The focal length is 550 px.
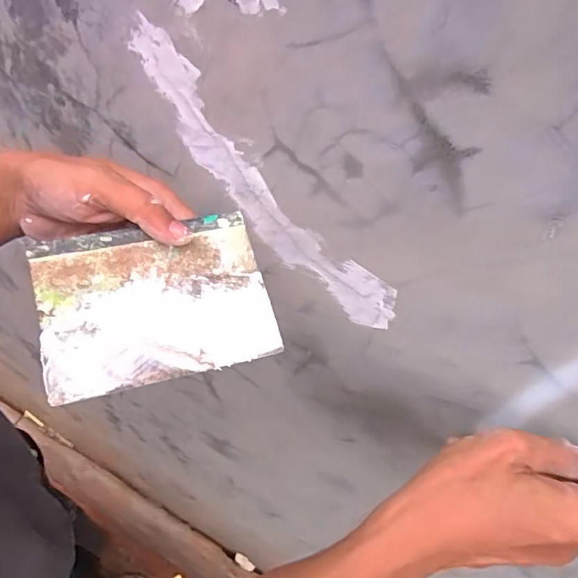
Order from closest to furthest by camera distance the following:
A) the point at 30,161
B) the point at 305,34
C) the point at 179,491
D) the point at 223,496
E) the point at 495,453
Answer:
the point at 305,34, the point at 495,453, the point at 30,161, the point at 223,496, the point at 179,491

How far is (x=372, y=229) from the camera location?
29.5 cm

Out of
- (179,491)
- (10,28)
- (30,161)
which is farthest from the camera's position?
(179,491)

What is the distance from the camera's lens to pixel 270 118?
28.0 centimetres

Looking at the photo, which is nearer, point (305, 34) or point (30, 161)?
point (305, 34)

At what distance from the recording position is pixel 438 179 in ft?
0.83

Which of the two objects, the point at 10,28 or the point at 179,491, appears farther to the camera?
the point at 179,491

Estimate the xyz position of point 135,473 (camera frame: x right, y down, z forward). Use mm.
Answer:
(-305, 368, 1086)

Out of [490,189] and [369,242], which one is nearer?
[490,189]

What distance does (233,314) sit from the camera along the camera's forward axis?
0.960 ft

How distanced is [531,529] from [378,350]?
0.14 meters

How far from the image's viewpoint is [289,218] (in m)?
0.33

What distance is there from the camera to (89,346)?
27.1 cm

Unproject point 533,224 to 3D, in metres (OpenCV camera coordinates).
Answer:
(0.109, -0.029, 0.243)

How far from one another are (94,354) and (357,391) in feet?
0.72

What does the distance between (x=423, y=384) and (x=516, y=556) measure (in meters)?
0.12

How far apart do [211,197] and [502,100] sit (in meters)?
0.19

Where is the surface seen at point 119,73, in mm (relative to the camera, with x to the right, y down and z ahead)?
(-97, -123, 313)

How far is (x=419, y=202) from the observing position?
267 mm

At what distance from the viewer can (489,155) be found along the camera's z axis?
0.23 m

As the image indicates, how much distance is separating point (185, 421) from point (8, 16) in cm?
50.0

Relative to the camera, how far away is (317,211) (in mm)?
309

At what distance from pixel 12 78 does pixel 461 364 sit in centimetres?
35.3
